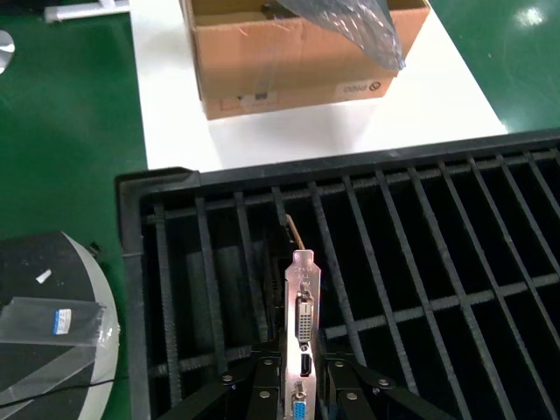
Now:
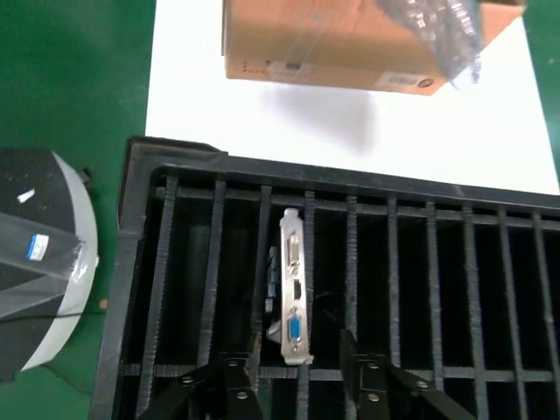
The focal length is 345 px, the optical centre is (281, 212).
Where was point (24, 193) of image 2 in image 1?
[41, 275]
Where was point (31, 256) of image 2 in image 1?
[58, 331]
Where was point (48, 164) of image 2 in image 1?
[59, 243]
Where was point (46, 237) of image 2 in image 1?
[69, 310]
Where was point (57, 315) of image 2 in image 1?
[91, 383]
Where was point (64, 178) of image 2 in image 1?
[76, 252]
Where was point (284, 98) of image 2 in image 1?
[260, 125]
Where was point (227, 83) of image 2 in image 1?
[209, 125]
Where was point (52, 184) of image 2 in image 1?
[65, 260]
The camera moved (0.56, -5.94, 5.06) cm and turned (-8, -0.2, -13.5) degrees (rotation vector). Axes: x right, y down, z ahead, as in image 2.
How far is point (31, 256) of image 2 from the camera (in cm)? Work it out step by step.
In image 1: (58, 331)
Lens distortion: small
With the camera's turn undone = (58, 331) rotated by (8, 0.2, 13.5) degrees = (50, 227)
Parallax in y = 227 - 256 = -29 px
Pixels from centre = 227 - 212 = 15 px
Depth = (focal length · move down - pixels from centre · move ahead) / parallax = (345 · (-5.94) - 15 · 5.06) / (-29) = (-2049.3 - 75.9) / (-29) = -2125.2 / (-29) = 73.3 cm
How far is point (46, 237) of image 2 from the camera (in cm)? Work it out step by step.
In image 1: (69, 310)
Lens distortion: small
With the camera's turn undone = (69, 310) rotated by (8, 0.2, 13.5) degrees = (64, 210)
Parallax in y = 210 - 237 = -27 px
Pixels from centre = 210 - 212 = -2 px
Depth = (focal length · move down - pixels from centre · move ahead) / parallax = (345 · (-5.94) - (-2) · 5.06) / (-27) = (-2049.3 - (-10.12)) / (-27) = -2039.18 / (-27) = 75.5 cm
